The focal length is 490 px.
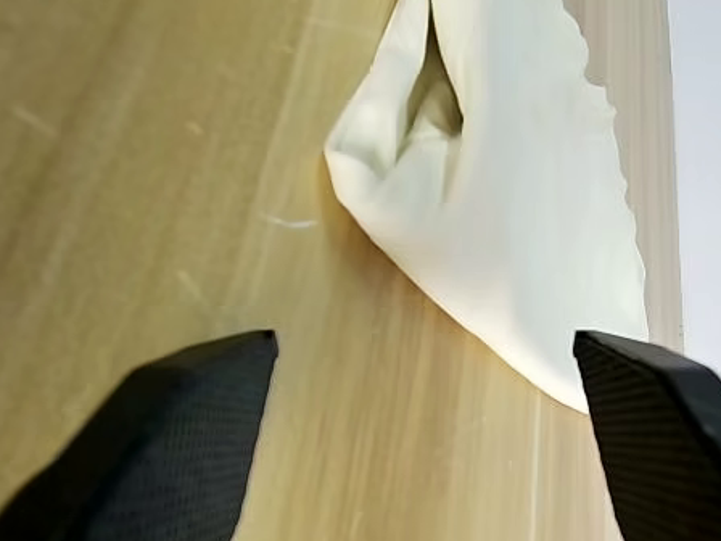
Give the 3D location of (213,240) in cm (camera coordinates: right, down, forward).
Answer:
(-3.5, -0.7, 11.9)

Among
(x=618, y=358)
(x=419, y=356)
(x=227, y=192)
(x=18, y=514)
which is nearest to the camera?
(x=18, y=514)

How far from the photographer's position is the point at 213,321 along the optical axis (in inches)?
4.52

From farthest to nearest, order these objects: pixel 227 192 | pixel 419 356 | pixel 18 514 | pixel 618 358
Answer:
1. pixel 419 356
2. pixel 227 192
3. pixel 618 358
4. pixel 18 514

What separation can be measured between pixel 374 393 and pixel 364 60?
10.9 centimetres

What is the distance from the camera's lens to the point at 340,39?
0.161 m

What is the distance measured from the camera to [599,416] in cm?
8.5

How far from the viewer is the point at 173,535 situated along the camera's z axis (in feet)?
0.207

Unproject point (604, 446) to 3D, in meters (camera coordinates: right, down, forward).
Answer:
(0.043, 0.031, 0.083)

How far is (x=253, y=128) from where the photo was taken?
0.440 ft

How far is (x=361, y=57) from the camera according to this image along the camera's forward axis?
0.543 ft

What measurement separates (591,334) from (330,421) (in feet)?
0.254

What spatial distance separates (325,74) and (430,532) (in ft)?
0.519

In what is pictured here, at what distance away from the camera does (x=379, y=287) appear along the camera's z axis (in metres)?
0.157

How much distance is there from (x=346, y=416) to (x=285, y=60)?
105 mm

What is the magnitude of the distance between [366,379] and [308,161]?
0.224ft

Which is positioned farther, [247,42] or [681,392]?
[247,42]

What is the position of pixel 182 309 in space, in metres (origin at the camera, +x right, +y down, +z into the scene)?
(-0.039, 0.009, 0.110)

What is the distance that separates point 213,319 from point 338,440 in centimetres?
5.5

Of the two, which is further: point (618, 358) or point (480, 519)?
point (480, 519)

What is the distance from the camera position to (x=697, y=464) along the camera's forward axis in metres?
0.055

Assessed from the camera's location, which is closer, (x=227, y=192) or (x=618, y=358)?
(x=618, y=358)

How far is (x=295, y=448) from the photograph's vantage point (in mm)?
129
